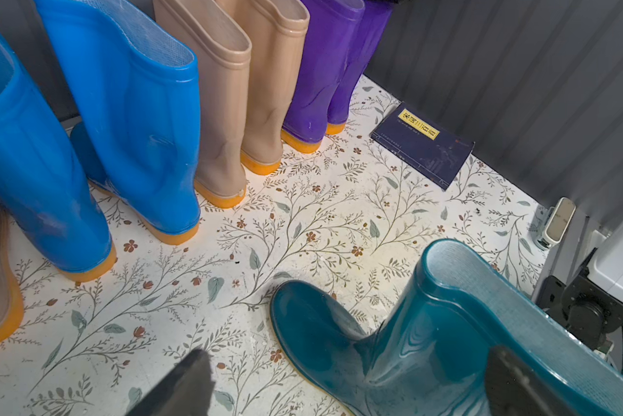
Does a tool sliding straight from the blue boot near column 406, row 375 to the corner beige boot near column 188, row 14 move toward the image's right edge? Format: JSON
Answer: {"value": "no"}
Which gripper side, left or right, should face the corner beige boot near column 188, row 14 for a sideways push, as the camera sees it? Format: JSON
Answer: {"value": "left"}
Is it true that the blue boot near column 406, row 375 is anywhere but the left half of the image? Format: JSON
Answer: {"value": "yes"}
